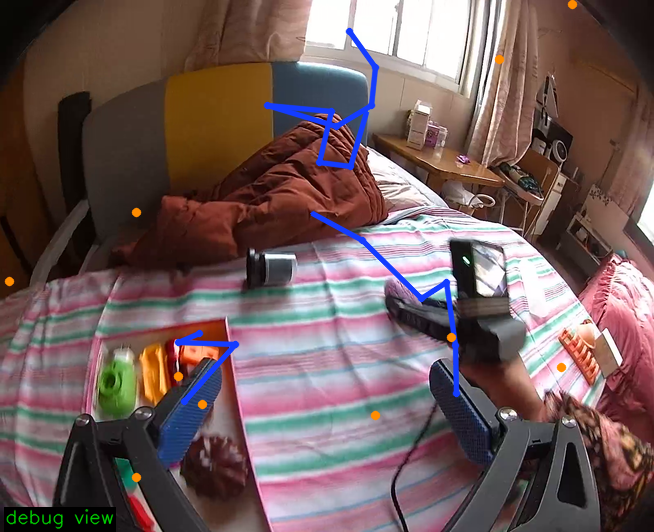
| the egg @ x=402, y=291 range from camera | 33.6 centimetres. |
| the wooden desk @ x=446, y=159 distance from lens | 95.3 centimetres. |
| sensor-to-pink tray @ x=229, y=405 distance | 22.2 centimetres. |
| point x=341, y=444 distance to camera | 21.1 centimetres. |
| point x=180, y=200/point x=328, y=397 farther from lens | Point x=180, y=200. |
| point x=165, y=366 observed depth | 21.9 centimetres. |
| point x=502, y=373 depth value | 18.3 centimetres. |
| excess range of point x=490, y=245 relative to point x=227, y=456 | 5.9 centimetres. |
